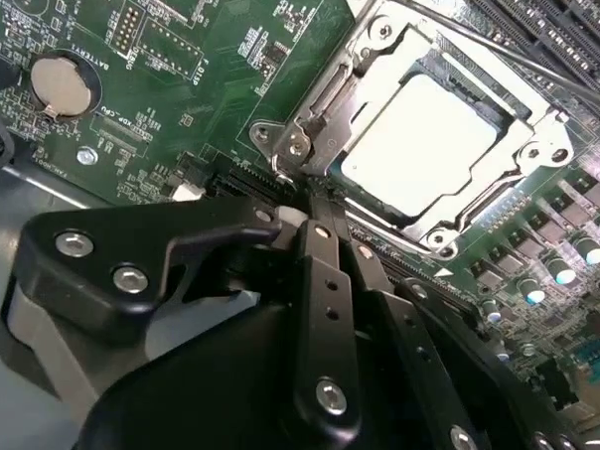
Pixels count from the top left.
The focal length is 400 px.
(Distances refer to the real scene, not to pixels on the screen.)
[INFO] straight-line distance the spot at pixel (x=375, y=66) to the spot at pixel (x=344, y=376): 10 centimetres
[INFO] straight-line distance the spot at pixel (x=188, y=380) to the spot at pixel (x=211, y=95): 10 centimetres
[INFO] straight-line distance the spot at pixel (x=331, y=353) to the spot at pixel (x=314, y=233): 5 centimetres
